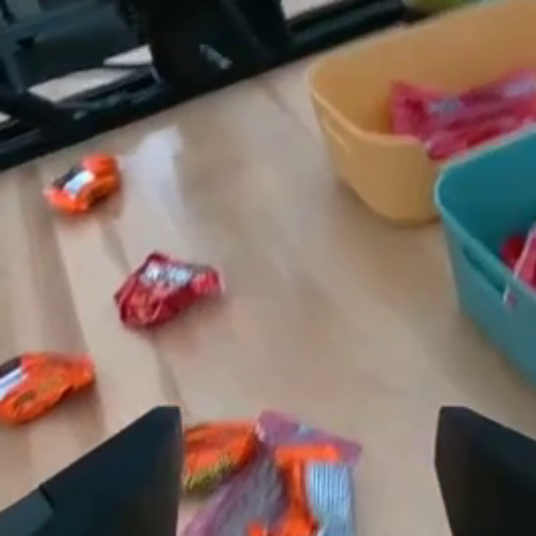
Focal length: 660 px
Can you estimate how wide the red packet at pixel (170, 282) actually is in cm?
6.6 cm

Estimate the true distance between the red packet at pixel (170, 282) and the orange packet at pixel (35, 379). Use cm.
10.8 cm

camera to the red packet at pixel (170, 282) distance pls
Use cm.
44.4 cm

